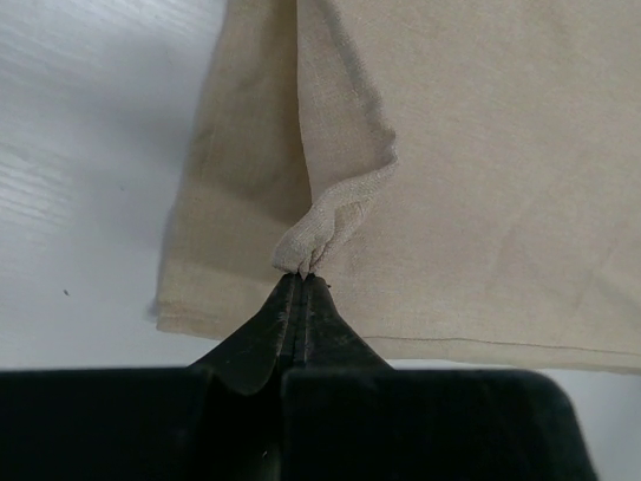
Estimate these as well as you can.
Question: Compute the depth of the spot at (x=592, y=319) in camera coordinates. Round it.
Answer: I'd estimate 32 cm.

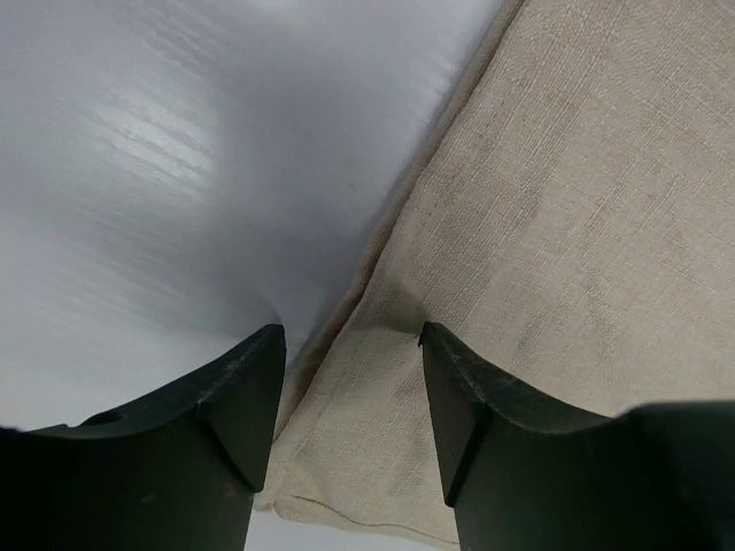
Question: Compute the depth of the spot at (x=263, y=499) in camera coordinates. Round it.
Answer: I'd estimate 19 cm.

